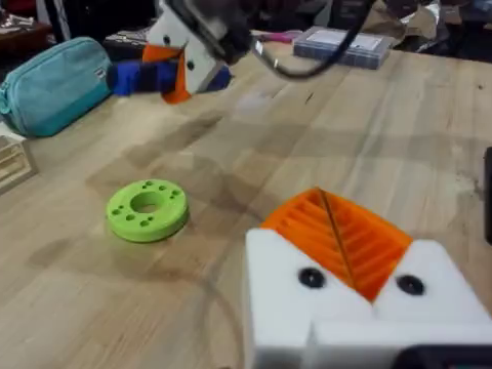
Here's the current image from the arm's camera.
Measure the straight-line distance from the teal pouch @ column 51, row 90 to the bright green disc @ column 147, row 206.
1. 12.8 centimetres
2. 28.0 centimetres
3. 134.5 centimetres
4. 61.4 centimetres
2.
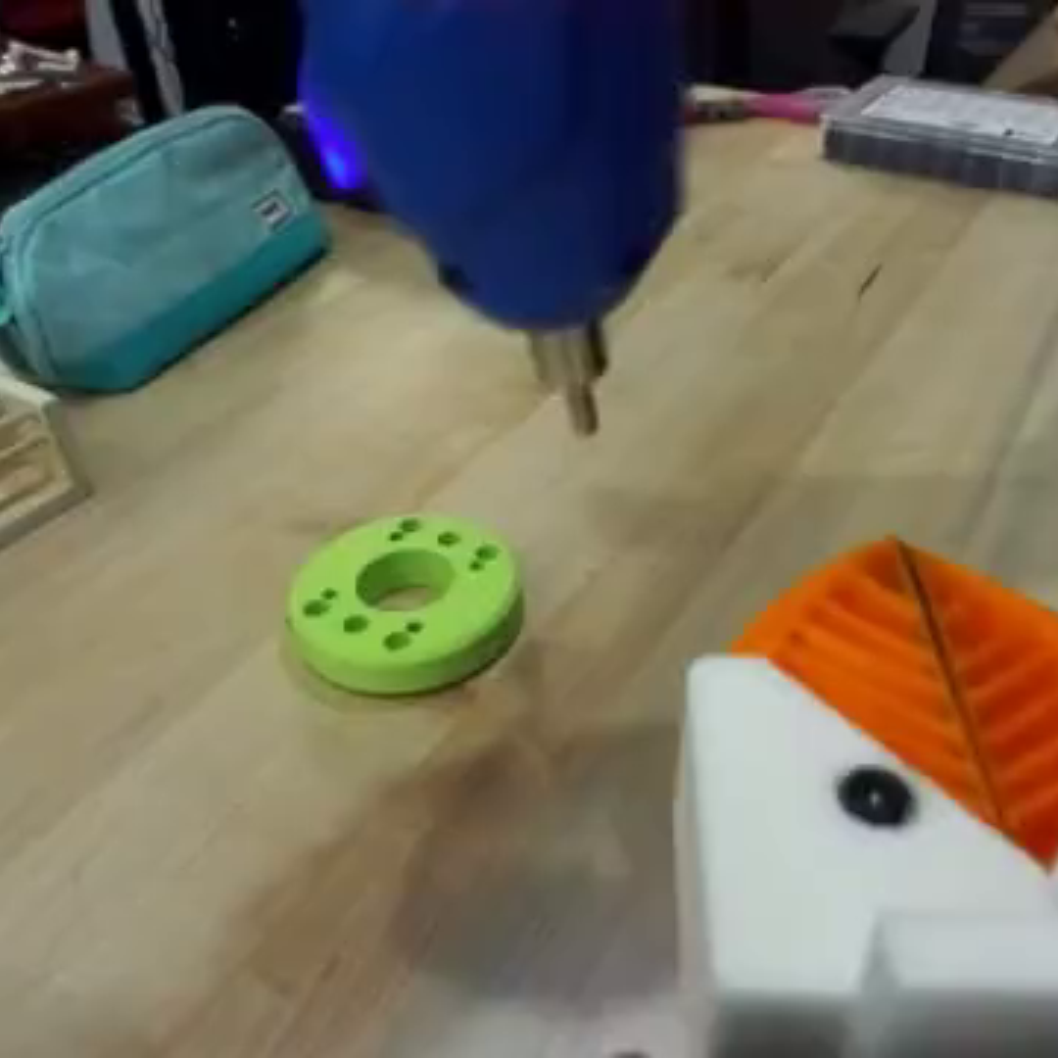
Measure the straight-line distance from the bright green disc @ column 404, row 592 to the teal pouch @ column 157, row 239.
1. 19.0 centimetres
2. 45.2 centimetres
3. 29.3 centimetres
3.
